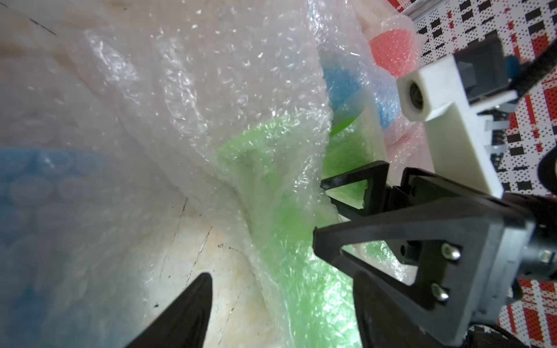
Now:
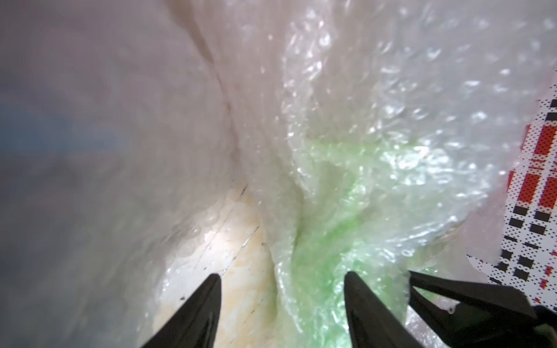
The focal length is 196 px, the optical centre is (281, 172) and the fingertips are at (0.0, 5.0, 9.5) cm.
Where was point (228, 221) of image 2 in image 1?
[179, 234]
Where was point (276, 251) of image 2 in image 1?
[239, 244]
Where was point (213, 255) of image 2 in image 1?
[174, 265]
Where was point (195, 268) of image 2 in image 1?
[160, 278]
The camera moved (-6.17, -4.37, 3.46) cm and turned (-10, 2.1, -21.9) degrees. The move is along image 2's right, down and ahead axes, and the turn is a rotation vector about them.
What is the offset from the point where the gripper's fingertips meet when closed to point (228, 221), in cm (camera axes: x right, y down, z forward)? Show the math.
In image 1: (179, 234)
Lens distortion: small
With the camera's turn undone = (179, 234) rotated by (10, -2.1, 21.9) degrees = (163, 157)
Disparity in x = 163 - 228 = -65 px
Pixels from centre = 163 - 281 = -118 px
Depth = (focal length · move right - pixels from centre · move ahead) / disparity = (196 · (-6.17) - (-118) · 3.46) / (-65) = (-1209.32 - (-408.28)) / (-65) = -801.04 / (-65) = 12.3 cm
Right of the camera ≈ -3.3 cm
Down from the camera ≈ 2.9 cm
From the fingertips = (right, down, depth) - fingertips = (-3.3, 2.9, 12.3) - (0.0, 5.0, 9.5) = (-3.3, -2.1, 2.8) cm
If I closed now, would that point be between the fingertips? no
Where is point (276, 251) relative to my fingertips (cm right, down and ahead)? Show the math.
In image 1: (239, 244)
Lens distortion: small
With the camera's turn undone = (239, 244) rotated by (10, -2.1, 21.9) degrees = (216, 187)
Disparity in y = 187 - 251 = -64 px
Pixels from centre = 187 - 172 = 15 px
Depth = (focal length · move down - pixels from centre · move ahead) / disparity = (196 · (-4.37) - 15 · 3.46) / (-64) = (-856.52 - 51.9) / (-64) = -908.42 / (-64) = 14.2 cm
Right of the camera ≈ -0.4 cm
Down from the camera ≈ 5.4 cm
From the fingertips = (right, down, depth) - fingertips = (-0.4, 5.4, 14.2) - (0.0, 5.0, 9.5) = (-0.4, 0.4, 4.7) cm
If I closed now, would that point be between the fingertips? no
